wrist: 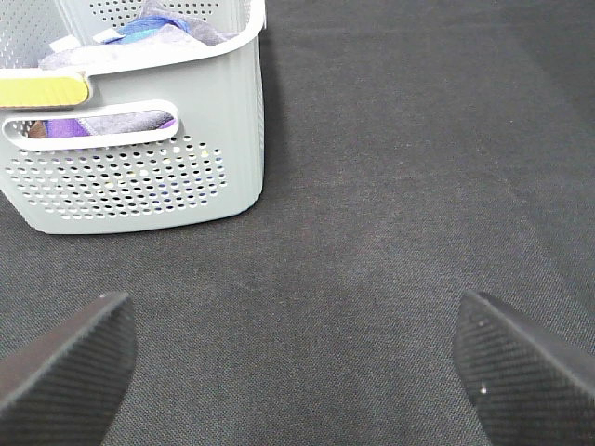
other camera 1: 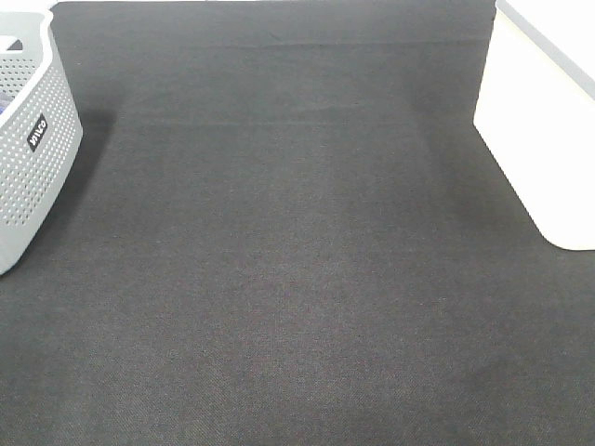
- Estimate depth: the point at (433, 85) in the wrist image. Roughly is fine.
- approximately 529 mm
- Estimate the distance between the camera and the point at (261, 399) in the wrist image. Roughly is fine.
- approximately 316 mm
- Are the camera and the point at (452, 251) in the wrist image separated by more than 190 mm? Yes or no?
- yes
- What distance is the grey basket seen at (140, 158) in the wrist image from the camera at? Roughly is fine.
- approximately 330 mm
